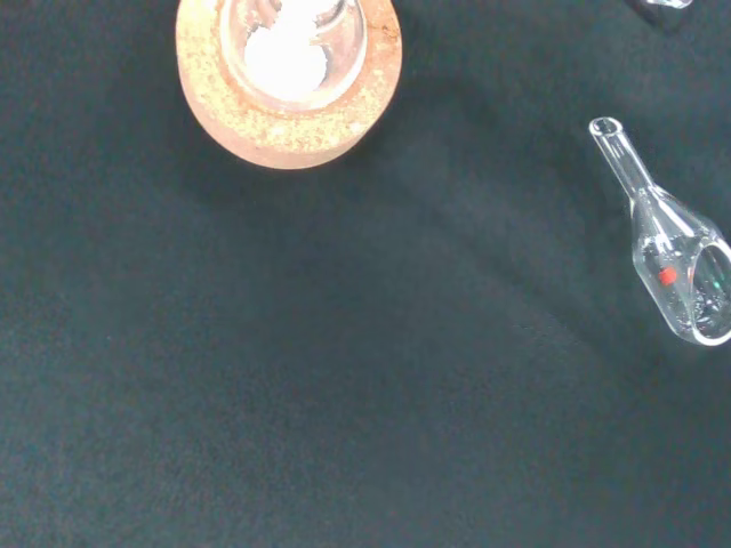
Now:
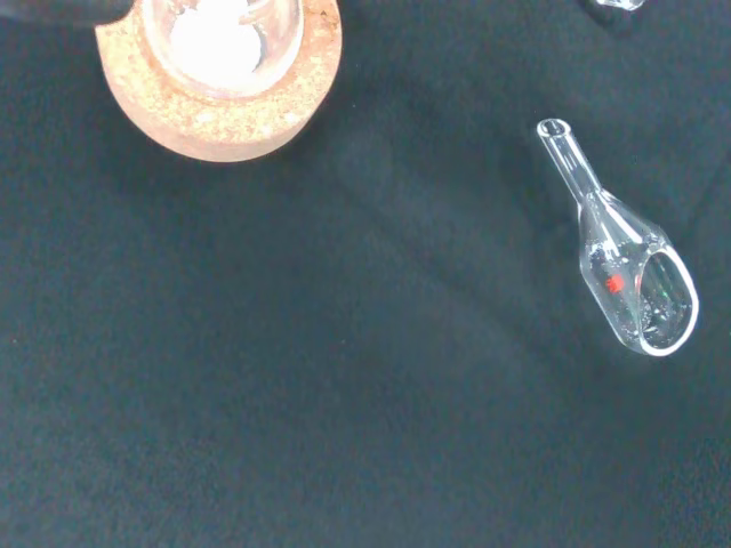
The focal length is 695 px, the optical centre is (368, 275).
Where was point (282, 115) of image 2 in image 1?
[348, 125]
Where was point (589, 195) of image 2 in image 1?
[642, 191]
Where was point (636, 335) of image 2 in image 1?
[689, 325]
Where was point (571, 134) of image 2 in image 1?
[623, 132]
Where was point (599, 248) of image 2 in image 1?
[651, 241]
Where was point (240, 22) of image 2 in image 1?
[310, 43]
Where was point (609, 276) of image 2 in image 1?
[662, 269]
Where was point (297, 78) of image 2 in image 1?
[361, 90]
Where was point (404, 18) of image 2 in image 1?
[459, 26]
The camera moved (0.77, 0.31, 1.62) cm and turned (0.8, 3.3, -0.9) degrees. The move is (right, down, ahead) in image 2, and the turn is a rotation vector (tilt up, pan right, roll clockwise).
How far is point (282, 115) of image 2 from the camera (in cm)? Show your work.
In image 1: (348, 125)
Lens distortion: small
Without the rotation = (348, 125) rotated by (-0.8, -3.3, 0.9) degrees = (310, 134)
Shift in x = 310 − 282 = 28 px
Pixels from centre = 310 − 368 = -58 px
Depth = (focal length × move right − pixels from centre × move ahead) ÷ shift = (695 × 0.77 − (-58) × 1.62) ÷ 28 = (535.15 − (-93.96)) ÷ 28 = 629.11 ÷ 28 = 22.5 cm
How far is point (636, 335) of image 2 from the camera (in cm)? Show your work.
In image 1: (689, 325)
Lens distortion: small
Without the rotation = (689, 325) rotated by (-0.8, -3.3, 0.9) degrees = (641, 338)
Shift in x = 641 − 636 = 5 px, too small to triangulate
Depth by eye ≈ 28.5 cm
